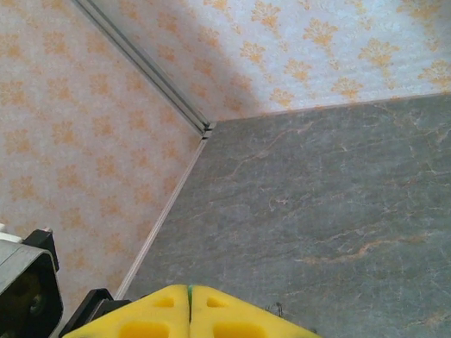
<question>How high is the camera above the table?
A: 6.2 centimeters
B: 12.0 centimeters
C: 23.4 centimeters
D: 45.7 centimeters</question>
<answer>D: 45.7 centimeters</answer>
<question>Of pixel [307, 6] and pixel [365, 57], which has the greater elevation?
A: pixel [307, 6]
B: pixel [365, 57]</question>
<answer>A: pixel [307, 6]</answer>
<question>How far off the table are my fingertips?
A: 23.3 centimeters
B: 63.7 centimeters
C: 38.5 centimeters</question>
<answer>C: 38.5 centimeters</answer>
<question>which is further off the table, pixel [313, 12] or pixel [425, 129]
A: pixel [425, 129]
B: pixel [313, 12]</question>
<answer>B: pixel [313, 12]</answer>
